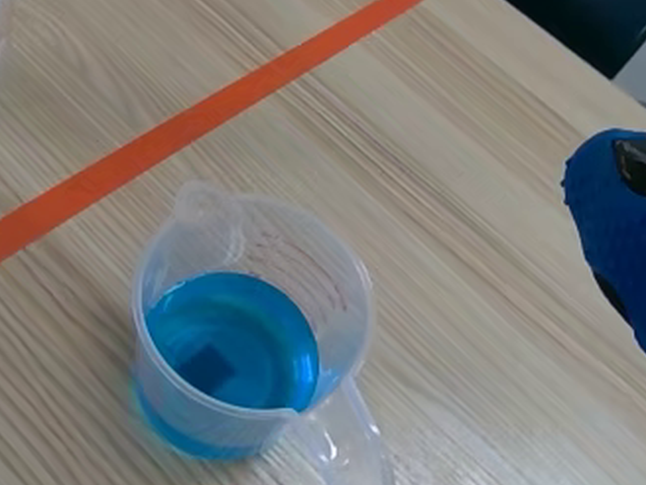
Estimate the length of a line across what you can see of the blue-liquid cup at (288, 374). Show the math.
Real size ≈ 12.3 cm
Edges: (152, 243), (391, 473)
Apparent size = √((391 - 152)² + (473 - 243)²) = 332 px
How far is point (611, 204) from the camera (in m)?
0.105
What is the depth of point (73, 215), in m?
0.389
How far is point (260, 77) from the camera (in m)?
0.487
